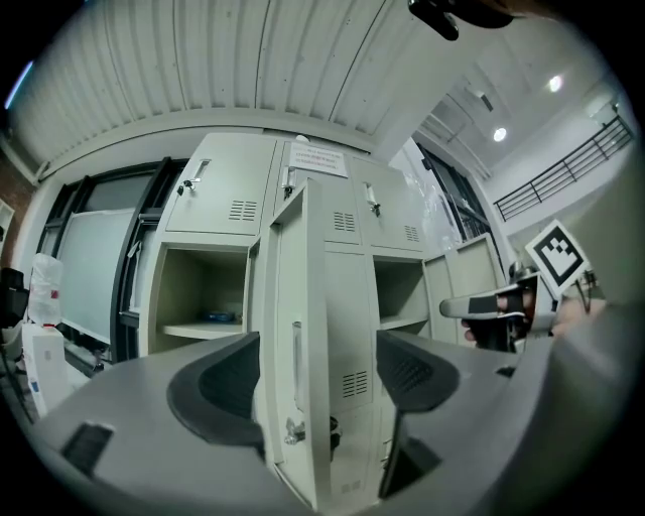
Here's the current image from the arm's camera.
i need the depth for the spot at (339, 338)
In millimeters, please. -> Close to 340 millimeters.
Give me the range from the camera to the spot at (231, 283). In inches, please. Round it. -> 26 inches from the camera.
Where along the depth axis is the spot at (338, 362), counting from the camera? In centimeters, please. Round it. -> I'd say 32 centimeters.
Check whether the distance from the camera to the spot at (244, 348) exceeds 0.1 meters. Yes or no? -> no
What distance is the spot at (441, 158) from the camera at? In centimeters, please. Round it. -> The depth is 331 centimeters.
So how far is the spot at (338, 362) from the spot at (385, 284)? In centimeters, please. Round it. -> About 55 centimeters apart.
